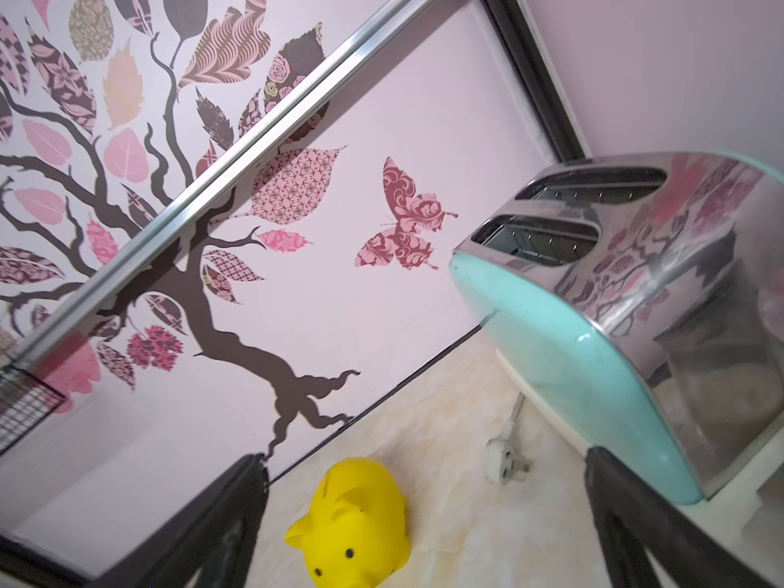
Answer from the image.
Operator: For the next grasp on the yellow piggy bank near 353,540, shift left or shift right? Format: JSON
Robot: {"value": "left"}
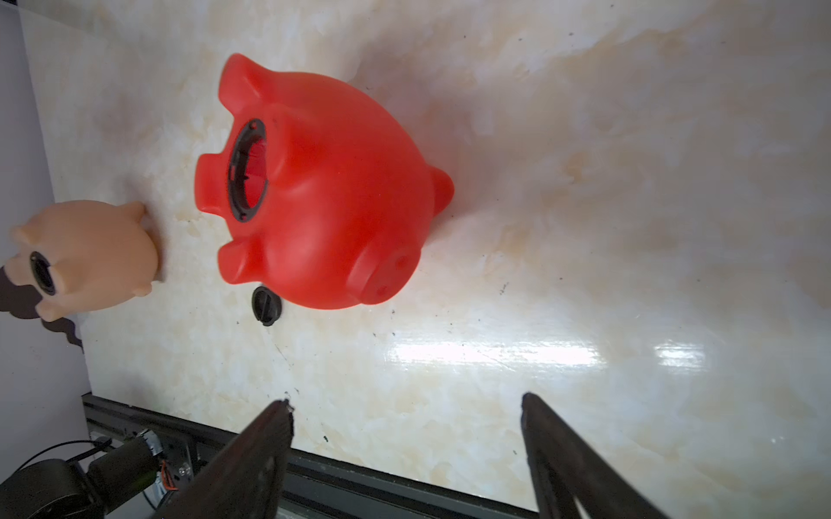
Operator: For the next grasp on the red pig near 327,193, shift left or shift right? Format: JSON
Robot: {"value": "left"}
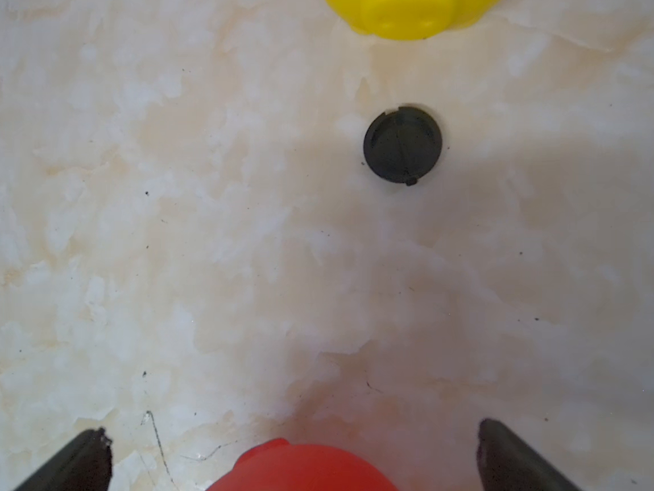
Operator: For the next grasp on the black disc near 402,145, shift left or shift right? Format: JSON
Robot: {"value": "right"}
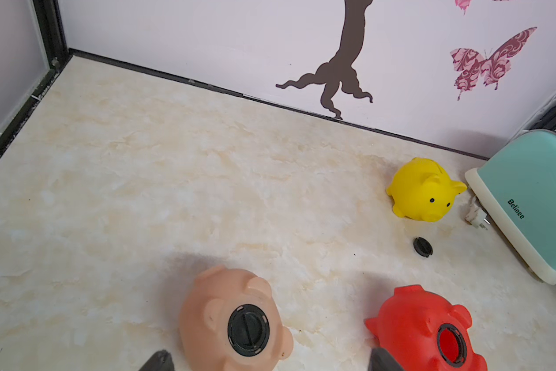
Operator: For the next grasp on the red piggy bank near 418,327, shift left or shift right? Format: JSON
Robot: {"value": "right"}
